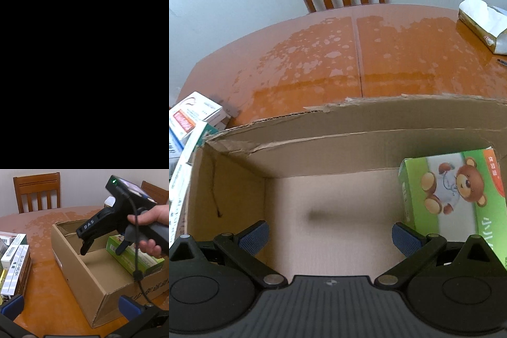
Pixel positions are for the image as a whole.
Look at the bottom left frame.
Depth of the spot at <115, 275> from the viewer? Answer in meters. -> around 0.366 meters
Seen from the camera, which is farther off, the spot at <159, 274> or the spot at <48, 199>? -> the spot at <48, 199>
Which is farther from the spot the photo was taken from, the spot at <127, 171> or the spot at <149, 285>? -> the spot at <127, 171>
